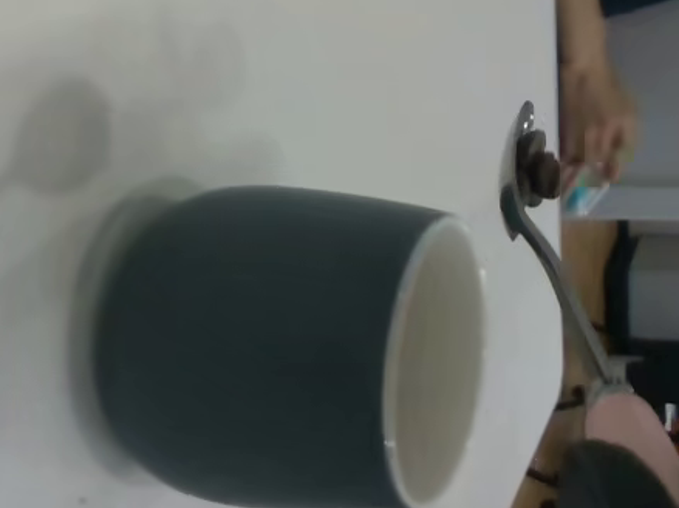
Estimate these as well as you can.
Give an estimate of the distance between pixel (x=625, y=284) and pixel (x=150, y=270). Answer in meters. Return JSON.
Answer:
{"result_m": 3.257}
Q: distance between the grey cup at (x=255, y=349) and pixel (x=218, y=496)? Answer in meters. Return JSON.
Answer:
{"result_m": 0.054}
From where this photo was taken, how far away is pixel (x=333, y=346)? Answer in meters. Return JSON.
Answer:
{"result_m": 0.227}
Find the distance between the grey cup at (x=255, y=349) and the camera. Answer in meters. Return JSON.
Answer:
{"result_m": 0.233}
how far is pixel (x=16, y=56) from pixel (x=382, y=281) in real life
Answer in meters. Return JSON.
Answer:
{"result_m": 0.106}
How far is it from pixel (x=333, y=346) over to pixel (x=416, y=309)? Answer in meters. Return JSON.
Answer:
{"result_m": 0.052}
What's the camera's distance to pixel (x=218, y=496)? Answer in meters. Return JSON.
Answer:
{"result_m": 0.262}
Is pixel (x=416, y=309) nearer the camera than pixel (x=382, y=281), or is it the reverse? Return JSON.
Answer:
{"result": "pixel (x=382, y=281)"}
